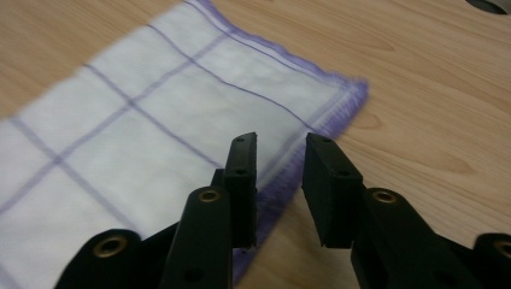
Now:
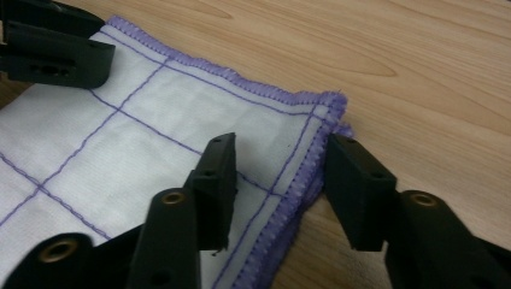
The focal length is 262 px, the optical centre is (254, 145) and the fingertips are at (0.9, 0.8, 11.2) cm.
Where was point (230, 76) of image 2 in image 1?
[279, 49]
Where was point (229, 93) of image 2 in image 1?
[277, 60]
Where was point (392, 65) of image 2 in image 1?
[390, 43]
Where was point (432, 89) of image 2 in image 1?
[418, 61]
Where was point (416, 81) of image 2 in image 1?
[407, 55]
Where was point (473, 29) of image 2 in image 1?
[451, 25]
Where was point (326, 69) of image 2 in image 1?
[342, 41]
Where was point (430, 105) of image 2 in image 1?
[416, 70]
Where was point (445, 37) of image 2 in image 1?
[430, 29]
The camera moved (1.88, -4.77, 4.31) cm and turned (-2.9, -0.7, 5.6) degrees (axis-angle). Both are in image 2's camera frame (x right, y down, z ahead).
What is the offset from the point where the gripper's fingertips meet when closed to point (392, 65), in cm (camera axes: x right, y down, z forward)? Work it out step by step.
Match in image 1: (390, 43)
Lens distortion: small
Corrected for the turn = (390, 43) rotated by (2.9, 0.7, -5.6) degrees = (386, 13)
Parallax in y = 13 - 65 = -52 px
Pixels from centre = 13 - 145 = -132 px
Depth = (focal length · move down - pixels from centre · move ahead) / parallax = (262 · (-4.77) - (-132) · 4.31) / (-52) = (-1249.74 - (-568.92)) / (-52) = -680.82 / (-52) = 13.1 cm
Right of the camera = (x - centre x) · depth / focal length = (392 - 254) · 13.1 / 262 = 6.9 cm
Down from the camera = (y - centre y) · depth / focal length = (65 - 145) · 13.1 / 262 = -4.0 cm
From the fingertips = (right, down, depth) - fingertips = (6.9, -4.0, 13.1) - (0.9, 0.8, 11.2) = (6.0, -4.8, 1.9) cm
Between the fingers? no
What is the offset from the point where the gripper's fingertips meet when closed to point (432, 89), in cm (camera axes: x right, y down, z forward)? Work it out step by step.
Match in image 1: (418, 61)
Lens distortion: small
Corrected for the turn = (418, 61) rotated by (2.9, 0.7, -5.6) degrees = (416, 29)
Parallax in y = 29 - 89 = -60 px
Pixels from centre = 29 - 145 = -116 px
Depth = (focal length · move down - pixels from centre · move ahead) / parallax = (262 · (-4.77) - (-116) · 4.31) / (-60) = (-1249.74 - (-499.96)) / (-60) = -749.78 / (-60) = 12.5 cm
Right of the camera = (x - centre x) · depth / focal length = (432 - 254) · 12.5 / 262 = 8.5 cm
Down from the camera = (y - centre y) · depth / focal length = (89 - 145) · 12.5 / 262 = -2.7 cm
From the fingertips = (right, down, depth) - fingertips = (8.5, -2.7, 12.5) - (0.9, 0.8, 11.2) = (7.6, -3.5, 1.3) cm
Between the fingers? no
